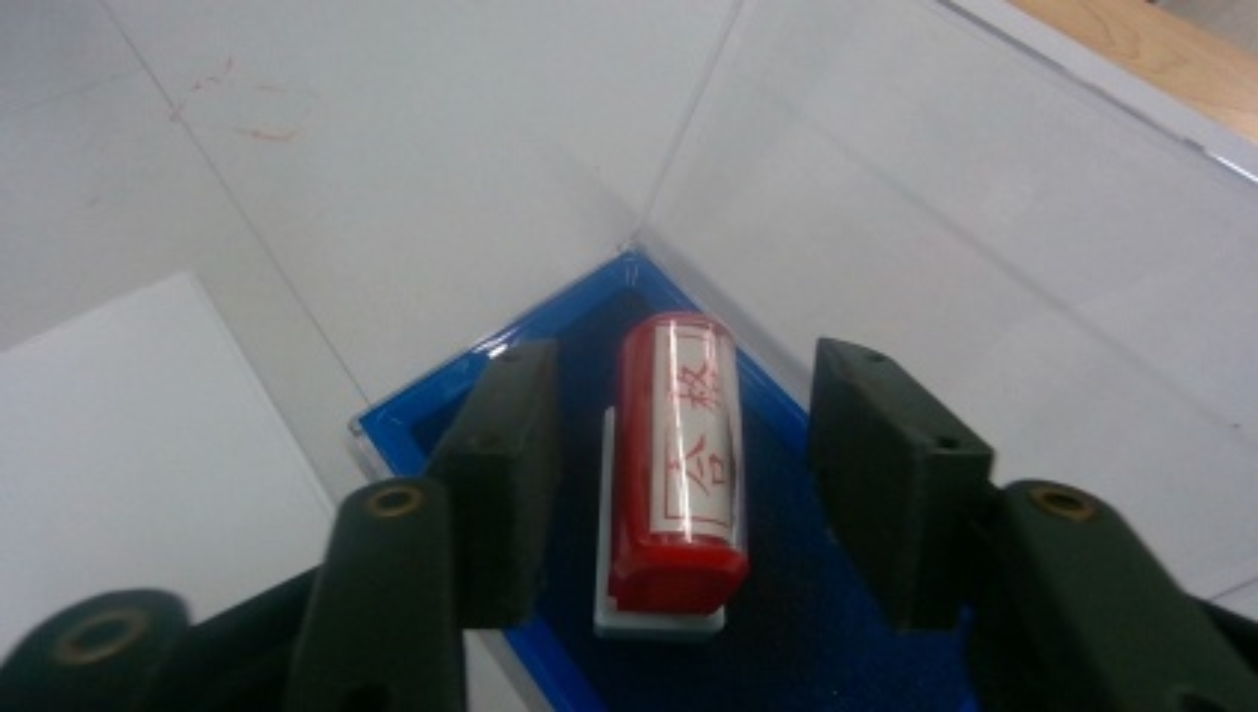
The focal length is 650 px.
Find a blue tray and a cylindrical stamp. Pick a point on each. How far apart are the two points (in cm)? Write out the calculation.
Blue tray: pixel (805, 654), depth ≈ 12.6 cm
Cylindrical stamp: pixel (677, 523), depth ≈ 9.7 cm
Gap across the image ≈ 4.3 cm
Depth gap = 12.6 − 9.7 = 2.9 cm
Distance = √(gap across the image² + depth gap²) = √(4.3² + 2.9²) = 5.2 cm
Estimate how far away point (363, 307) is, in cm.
18.1
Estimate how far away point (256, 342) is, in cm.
17.4
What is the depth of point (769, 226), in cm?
20.2
